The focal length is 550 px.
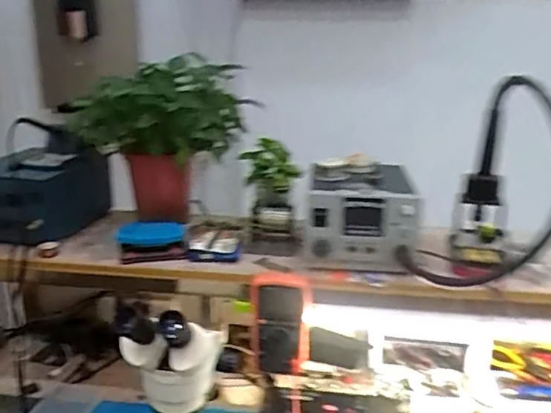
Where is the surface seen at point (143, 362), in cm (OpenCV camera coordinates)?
(-18.9, 22.3, 79.3)

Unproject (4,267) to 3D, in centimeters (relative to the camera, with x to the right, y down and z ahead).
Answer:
(-48.6, 11.0, 98.9)

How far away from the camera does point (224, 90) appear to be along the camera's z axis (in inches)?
46.93

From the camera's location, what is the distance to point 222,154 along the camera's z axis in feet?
3.966

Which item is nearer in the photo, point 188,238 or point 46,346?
point 188,238

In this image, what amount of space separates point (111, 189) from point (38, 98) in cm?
123.0

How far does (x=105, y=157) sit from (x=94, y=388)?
0.462m

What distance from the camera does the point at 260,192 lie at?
1112 millimetres

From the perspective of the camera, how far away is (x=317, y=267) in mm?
948

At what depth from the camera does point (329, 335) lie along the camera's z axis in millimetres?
1090

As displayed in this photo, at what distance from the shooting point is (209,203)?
51.69 inches

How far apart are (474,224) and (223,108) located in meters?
0.557

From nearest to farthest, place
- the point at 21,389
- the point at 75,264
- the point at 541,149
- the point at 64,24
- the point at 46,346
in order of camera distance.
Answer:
the point at 541,149, the point at 75,264, the point at 21,389, the point at 46,346, the point at 64,24

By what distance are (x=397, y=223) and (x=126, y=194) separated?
0.588 metres

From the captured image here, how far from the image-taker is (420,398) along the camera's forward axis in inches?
43.04

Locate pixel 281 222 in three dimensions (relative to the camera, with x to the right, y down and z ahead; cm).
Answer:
(1.1, 3.0, 105.4)

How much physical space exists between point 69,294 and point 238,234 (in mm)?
504

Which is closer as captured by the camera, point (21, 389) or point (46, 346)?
point (21, 389)

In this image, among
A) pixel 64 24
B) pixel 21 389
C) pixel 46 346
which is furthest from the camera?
pixel 64 24

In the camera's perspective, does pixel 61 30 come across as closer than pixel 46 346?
No

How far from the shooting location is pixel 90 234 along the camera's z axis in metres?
1.102

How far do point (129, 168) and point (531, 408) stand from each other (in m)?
0.904

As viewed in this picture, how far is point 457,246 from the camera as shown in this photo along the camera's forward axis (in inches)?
40.24
